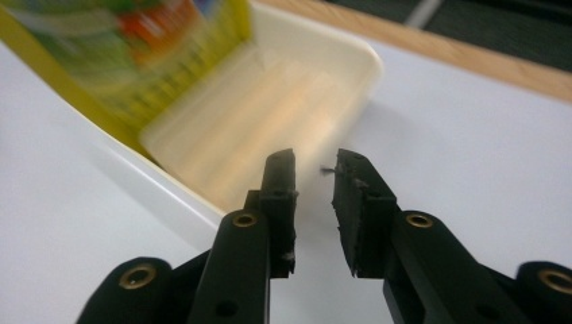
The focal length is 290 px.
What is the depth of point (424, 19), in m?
1.446
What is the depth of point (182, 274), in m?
0.063
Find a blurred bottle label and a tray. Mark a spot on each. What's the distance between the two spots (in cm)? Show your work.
Blurred bottle label: at (136, 46), depth ≈ 21.1 cm
Tray: at (364, 57), depth ≈ 21.0 cm
Offset in the image plane ≈ 16.5 cm
Depth offset = 21.1 − 21.0 = 0.1 cm
Total distance = √(offset in the image plane² + depth offset²) = √(16.5² + 0.1²) = 16.5 cm
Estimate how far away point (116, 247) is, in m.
0.235
